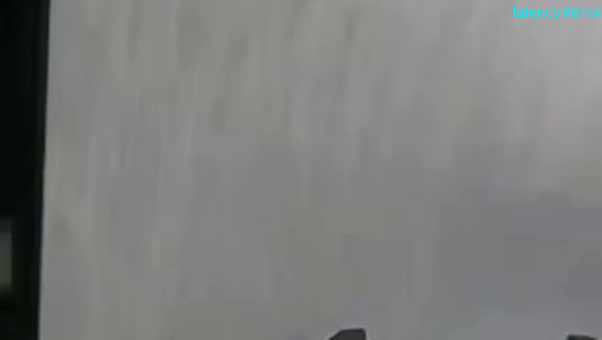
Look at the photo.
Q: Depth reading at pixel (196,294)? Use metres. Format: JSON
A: {"result_m": 0.224}
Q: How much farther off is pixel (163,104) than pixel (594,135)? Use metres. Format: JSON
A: {"result_m": 0.061}
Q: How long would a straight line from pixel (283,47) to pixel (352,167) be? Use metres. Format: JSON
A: {"result_m": 0.042}
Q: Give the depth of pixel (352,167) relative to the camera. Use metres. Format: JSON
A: {"result_m": 0.198}
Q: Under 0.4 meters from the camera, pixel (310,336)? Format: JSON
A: {"result": true}
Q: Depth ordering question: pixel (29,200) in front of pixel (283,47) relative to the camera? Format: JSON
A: {"result": false}
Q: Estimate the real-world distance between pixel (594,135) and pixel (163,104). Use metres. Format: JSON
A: {"result_m": 0.135}
